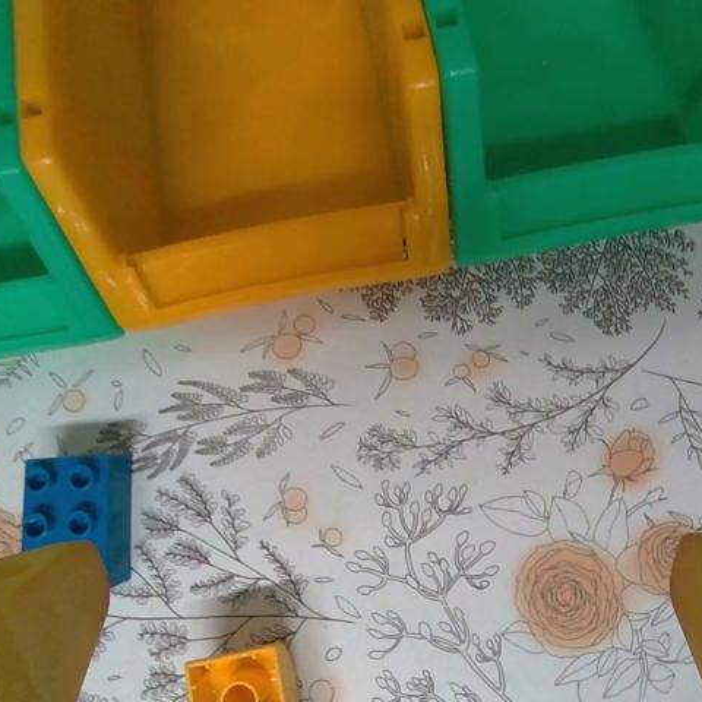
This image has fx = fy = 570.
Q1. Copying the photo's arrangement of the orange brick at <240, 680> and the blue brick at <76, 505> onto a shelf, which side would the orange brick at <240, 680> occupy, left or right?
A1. right

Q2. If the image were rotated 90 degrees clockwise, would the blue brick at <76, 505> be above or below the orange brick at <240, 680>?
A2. above

